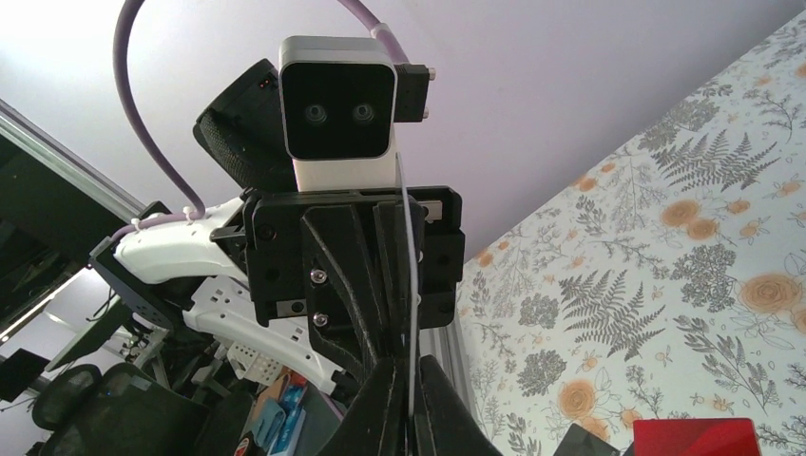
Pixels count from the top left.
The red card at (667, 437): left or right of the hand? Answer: I'm going with right.
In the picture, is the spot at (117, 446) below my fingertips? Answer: Yes.
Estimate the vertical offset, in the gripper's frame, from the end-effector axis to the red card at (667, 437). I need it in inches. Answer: Estimate: 8.9 inches down.
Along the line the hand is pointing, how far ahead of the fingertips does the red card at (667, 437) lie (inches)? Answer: 6.5 inches forward.
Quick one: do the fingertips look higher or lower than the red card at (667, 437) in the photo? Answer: The fingertips are higher in the photo.
